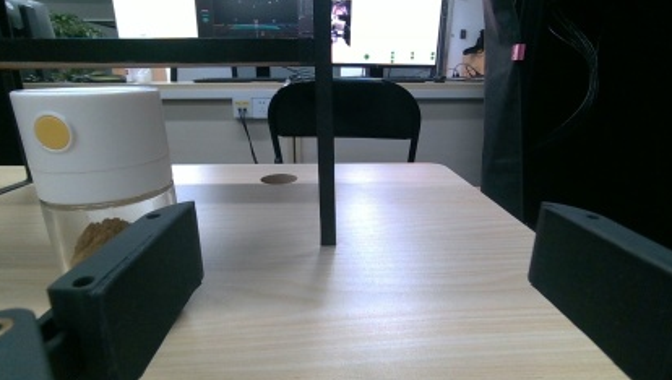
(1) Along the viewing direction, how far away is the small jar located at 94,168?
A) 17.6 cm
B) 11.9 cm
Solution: A) 17.6 cm
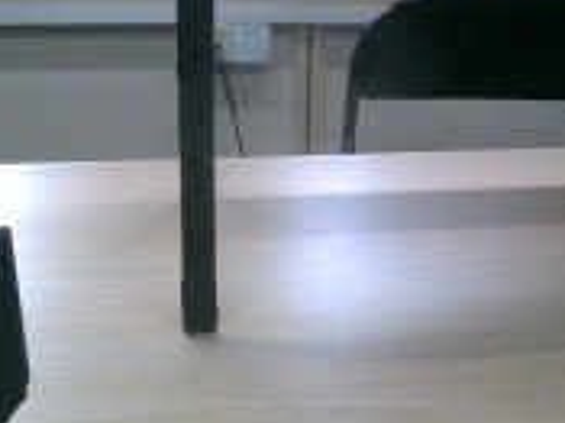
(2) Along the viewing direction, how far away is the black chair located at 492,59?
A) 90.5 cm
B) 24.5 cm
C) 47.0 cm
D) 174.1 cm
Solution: A) 90.5 cm
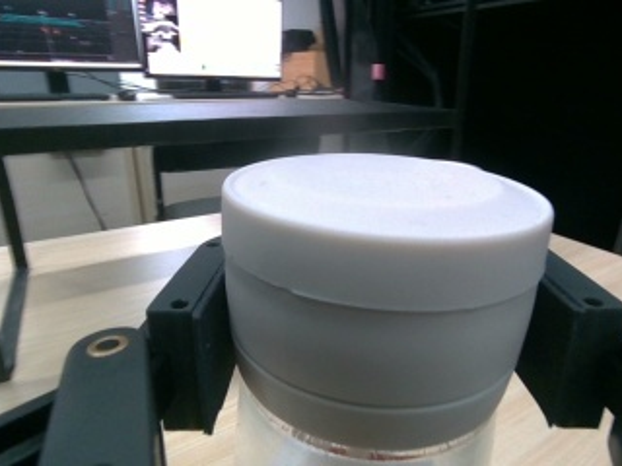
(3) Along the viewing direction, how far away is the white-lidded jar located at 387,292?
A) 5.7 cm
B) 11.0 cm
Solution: A) 5.7 cm
